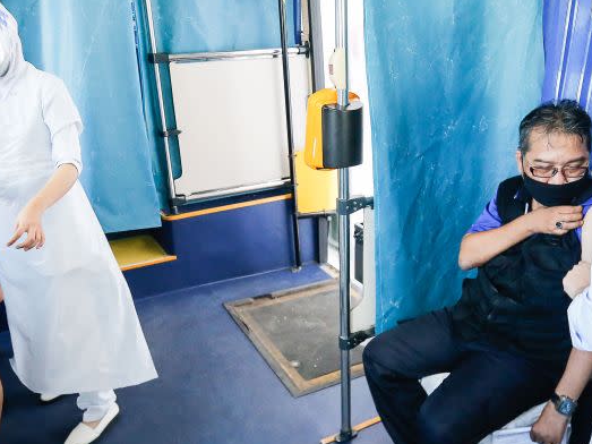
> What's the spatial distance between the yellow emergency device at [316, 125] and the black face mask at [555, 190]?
0.66 meters
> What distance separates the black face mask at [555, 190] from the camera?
1.61 meters
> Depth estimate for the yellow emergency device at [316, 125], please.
1.86 meters
